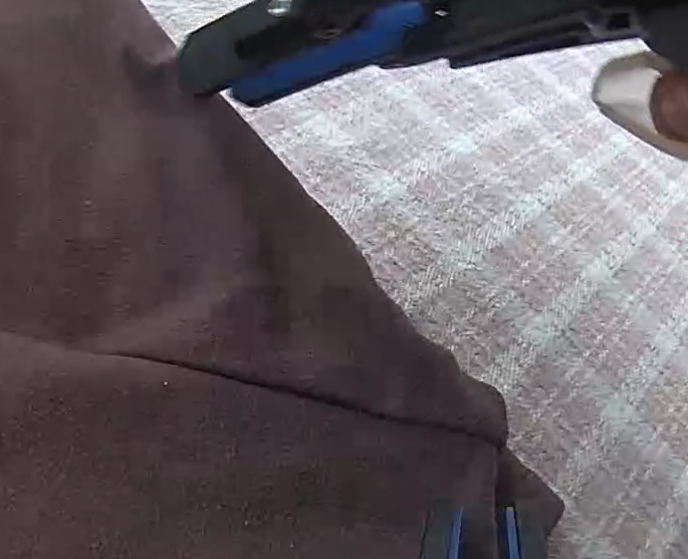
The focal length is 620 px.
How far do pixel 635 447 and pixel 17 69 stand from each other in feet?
0.80

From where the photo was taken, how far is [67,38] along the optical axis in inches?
7.08

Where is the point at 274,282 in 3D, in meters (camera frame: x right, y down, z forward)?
(-0.018, 0.001, 0.160)

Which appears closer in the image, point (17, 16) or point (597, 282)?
point (17, 16)

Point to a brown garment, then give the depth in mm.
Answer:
(48, 299), 144 mm

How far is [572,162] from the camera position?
28.2cm

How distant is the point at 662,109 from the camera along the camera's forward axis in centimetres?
11.2

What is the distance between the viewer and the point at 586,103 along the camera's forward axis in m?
0.32

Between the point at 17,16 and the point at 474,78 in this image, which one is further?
the point at 474,78

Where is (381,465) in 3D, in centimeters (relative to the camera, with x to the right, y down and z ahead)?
(0.8, 4.4, 14.5)

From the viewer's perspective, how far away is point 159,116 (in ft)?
0.58

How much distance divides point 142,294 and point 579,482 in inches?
5.70

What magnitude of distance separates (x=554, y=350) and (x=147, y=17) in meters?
0.19

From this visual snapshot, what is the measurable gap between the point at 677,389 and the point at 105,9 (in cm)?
25.8

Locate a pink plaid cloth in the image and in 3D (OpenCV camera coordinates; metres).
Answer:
(601, 299), at (0.102, 0.007, 0.234)

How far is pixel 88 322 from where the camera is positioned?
5.68 inches

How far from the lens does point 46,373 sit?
131 mm

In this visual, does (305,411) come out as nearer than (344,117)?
Yes

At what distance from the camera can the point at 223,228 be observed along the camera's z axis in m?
0.17
